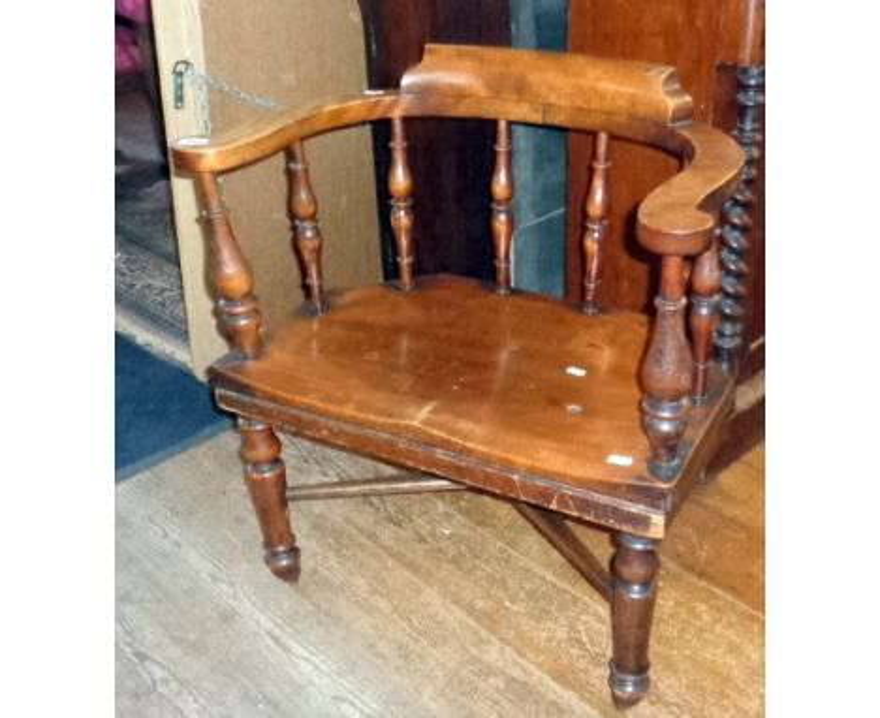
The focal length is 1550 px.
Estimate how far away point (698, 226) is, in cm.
192.7
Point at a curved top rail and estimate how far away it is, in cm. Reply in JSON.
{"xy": [551, 81], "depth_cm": 240.2}
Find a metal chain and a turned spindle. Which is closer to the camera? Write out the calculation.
Metal chain: at (228, 91), depth ≈ 294.5 cm
Turned spindle: at (738, 220), depth ≈ 253.2 cm
Depths: 253.2 < 294.5
Answer: turned spindle
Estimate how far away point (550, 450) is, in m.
2.154
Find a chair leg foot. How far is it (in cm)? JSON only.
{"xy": [632, 617], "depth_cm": 222.9}
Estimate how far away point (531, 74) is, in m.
2.423
